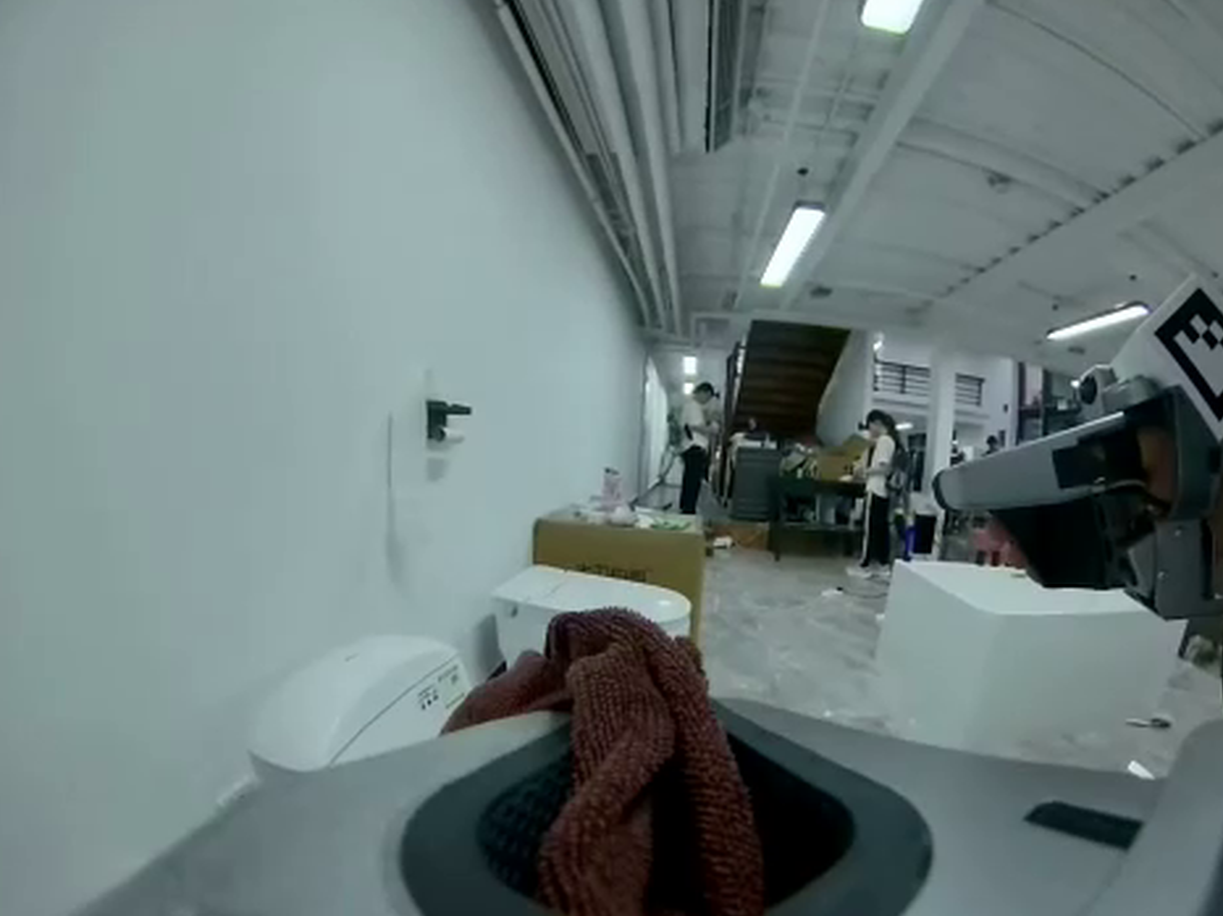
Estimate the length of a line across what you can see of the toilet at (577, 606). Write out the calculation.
Real size ≈ 66.4 cm
Edges: (497, 620), (673, 591)
Apparent size = √((673 - 497)² + (620 - 591)²) = 178 px
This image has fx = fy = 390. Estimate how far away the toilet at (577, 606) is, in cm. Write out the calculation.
Distance = focal length × real size / apparent size = 390 × 66.4 / 178 = 145.5 cm
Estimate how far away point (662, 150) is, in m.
1.603
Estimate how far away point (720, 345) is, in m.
4.588
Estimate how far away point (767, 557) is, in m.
3.995
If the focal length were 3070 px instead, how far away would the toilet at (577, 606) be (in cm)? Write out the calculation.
Distance = focal length × real size / apparent size = 3070 × 66.4 / 178 = 1145.2 cm
